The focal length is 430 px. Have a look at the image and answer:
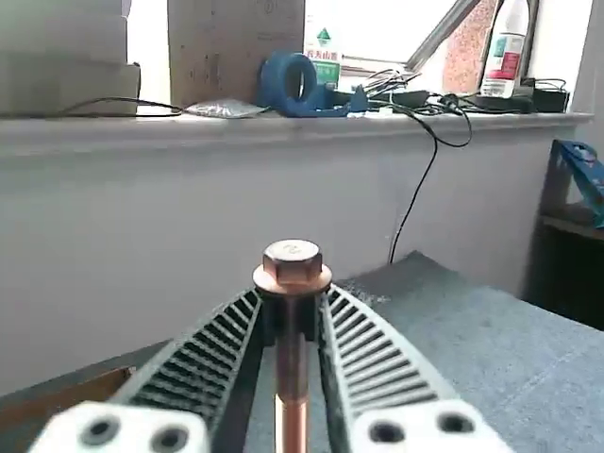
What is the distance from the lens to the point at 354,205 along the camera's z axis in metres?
0.690

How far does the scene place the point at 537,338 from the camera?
59.2 centimetres

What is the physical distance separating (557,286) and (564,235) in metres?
0.156

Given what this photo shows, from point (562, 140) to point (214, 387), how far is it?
127.5 centimetres

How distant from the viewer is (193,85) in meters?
0.483

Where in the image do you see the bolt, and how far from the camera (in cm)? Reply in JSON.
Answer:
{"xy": [293, 274], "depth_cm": 12.0}

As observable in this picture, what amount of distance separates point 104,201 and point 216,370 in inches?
15.29

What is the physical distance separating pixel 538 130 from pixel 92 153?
0.987 m

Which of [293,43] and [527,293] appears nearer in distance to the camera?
[293,43]

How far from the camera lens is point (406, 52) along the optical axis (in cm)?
126.8

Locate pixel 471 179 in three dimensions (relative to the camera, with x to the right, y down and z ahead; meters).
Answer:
(0.365, -0.086, 0.888)

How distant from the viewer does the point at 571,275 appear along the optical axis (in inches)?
48.18

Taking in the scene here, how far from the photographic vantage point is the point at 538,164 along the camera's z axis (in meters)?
1.067

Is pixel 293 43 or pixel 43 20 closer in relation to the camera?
pixel 43 20

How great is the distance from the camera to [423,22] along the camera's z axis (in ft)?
4.147

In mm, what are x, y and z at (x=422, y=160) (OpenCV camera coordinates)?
(230, -109, 773)

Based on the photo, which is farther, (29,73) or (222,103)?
(222,103)

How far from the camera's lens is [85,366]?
1.527 ft
